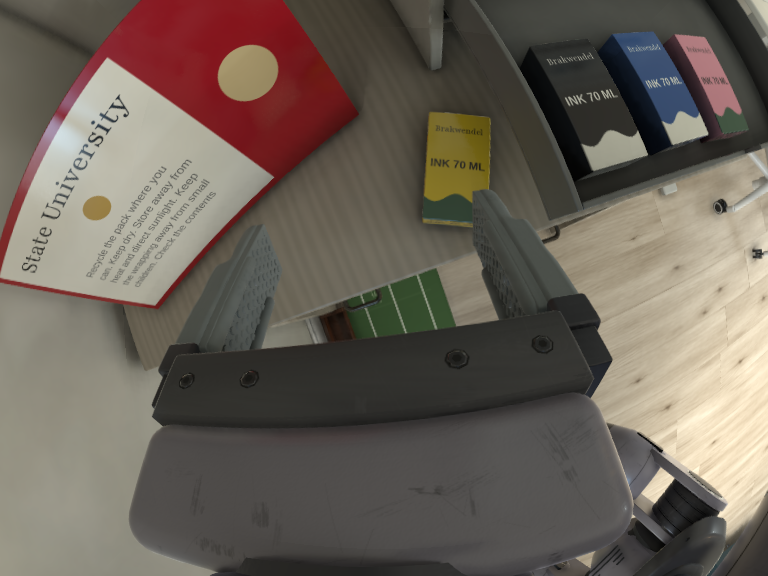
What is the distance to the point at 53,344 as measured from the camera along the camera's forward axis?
23.4 centimetres

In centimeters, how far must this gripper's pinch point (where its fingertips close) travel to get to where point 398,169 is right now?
14.7

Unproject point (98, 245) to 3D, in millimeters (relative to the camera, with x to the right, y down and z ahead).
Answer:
(-235, -35, 201)

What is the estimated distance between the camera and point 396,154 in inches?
10.81

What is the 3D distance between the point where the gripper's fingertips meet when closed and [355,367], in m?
0.097

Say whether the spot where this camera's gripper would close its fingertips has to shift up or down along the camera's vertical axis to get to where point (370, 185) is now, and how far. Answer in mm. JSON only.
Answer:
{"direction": "up", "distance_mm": 63}

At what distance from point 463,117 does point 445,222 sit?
8.8cm

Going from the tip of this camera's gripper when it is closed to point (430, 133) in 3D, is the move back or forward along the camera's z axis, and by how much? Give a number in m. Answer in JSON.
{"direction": "forward", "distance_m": 0.089}

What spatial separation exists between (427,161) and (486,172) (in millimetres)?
47

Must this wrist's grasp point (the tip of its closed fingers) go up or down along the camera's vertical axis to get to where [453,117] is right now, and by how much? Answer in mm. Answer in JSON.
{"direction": "up", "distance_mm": 110}

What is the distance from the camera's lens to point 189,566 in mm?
271

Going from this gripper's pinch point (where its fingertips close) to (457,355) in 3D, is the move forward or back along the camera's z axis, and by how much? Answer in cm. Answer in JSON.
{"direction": "back", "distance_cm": 8.9}

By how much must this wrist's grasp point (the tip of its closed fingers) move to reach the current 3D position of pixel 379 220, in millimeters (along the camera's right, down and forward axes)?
(2, -32, 130)

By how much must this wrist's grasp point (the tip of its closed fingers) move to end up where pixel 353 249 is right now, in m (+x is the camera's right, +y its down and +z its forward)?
(-0.020, -0.007, 0.135)

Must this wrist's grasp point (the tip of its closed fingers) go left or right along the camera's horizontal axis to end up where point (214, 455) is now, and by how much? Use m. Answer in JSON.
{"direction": "left", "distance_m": 0.025}

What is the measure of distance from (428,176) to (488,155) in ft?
0.168

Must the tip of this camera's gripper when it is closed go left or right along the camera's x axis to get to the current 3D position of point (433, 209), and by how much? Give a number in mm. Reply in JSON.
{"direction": "right", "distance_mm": 44}

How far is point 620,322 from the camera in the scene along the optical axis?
940 mm

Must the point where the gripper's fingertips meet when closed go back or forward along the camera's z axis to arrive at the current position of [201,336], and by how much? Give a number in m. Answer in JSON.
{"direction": "back", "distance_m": 0.059}

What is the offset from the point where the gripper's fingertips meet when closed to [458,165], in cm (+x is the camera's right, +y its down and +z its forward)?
(6.4, -6.8, 8.9)
